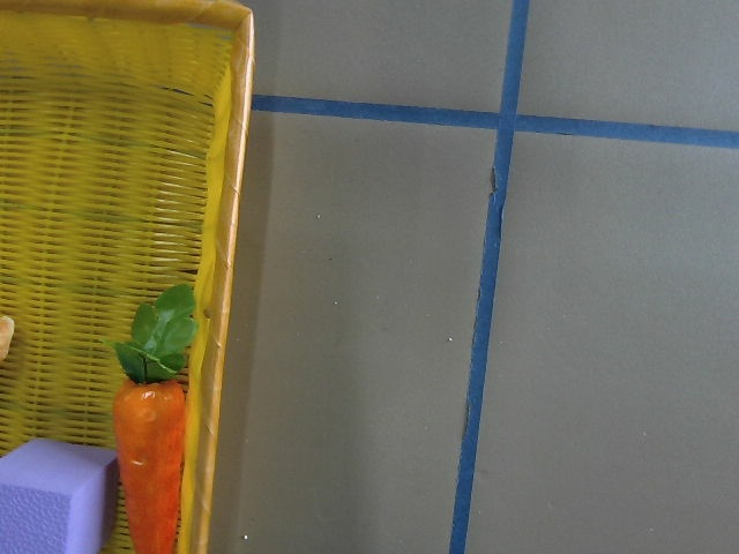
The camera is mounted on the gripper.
Query: What's the distance between pixel (x=458, y=67) and pixel (x=140, y=137) (cm)? No need to be exact. Write numbers in words.
Result: twenty-one centimetres
Query: 10 centimetres — is pixel (x=581, y=248) closer than that to the camera?
Result: no
Query: Is pixel (x=604, y=434) out past 60 centimetres from the camera?
Result: no
Query: Estimate depth: pixel (x=509, y=328). Answer in cm. No need to be exact. Write numbers in words.
Result: thirty-four centimetres
Query: How far from the camera would you say pixel (x=458, y=67) is (cm)? No need to be exact. Write numbers in words.
Result: thirty-three centimetres
Query: What's the depth to pixel (x=542, y=157) (cm)? No need to be exact. Write numbers in words.
Result: thirty-three centimetres
Query: Estimate the distance between the camera and pixel (x=140, y=137). Answer in cm. No need to be exact. Write numbers in words.
Result: thirty-four centimetres
Query: Along the viewing direction, how far away is pixel (x=633, y=328) (cm)? No need to be exact. Write numbers in words.
Result: thirty-three centimetres
